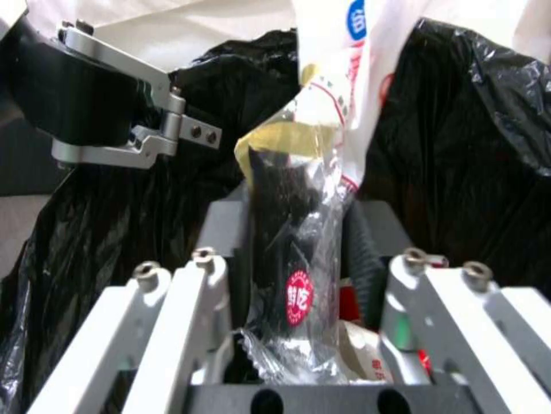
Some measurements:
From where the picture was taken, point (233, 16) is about 417 millimeters away.
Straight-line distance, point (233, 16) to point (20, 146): 387 millimeters.
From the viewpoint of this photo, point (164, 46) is 416 millimeters away.
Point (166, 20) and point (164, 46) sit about 27 millimeters from each other.
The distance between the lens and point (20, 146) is 462 millimeters.
